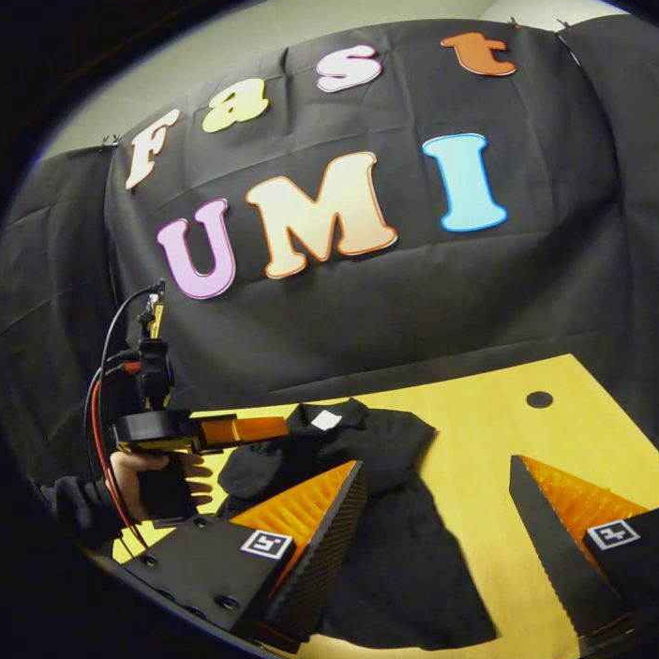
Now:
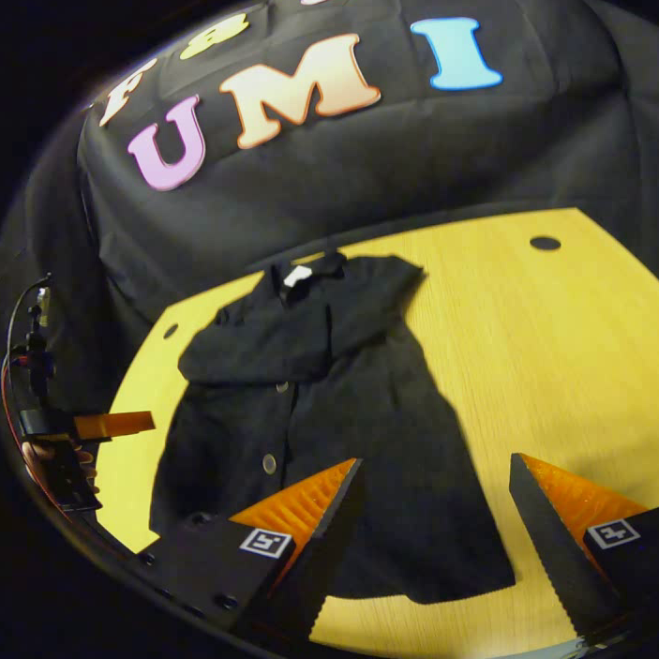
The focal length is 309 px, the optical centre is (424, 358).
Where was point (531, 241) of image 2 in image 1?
[528, 397]
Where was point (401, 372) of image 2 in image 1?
[417, 514]
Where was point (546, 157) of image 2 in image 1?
[544, 296]
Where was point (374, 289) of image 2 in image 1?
[393, 446]
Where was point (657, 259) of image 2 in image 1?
[649, 375]
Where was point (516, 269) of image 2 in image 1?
[513, 428]
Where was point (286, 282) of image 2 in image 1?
[313, 423]
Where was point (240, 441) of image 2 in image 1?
hidden
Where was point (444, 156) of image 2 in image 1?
[454, 303]
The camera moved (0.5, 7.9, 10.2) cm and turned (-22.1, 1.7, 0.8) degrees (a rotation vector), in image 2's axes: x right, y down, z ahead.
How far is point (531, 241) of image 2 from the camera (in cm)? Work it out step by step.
Match in image 1: (528, 397)
Lens distortion: too large to triangulate
Estimated depth ≈ 46.3 cm
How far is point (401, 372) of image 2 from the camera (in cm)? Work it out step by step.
Match in image 1: (417, 514)
Lens distortion: too large to triangulate
Estimated depth ≈ 31.2 cm
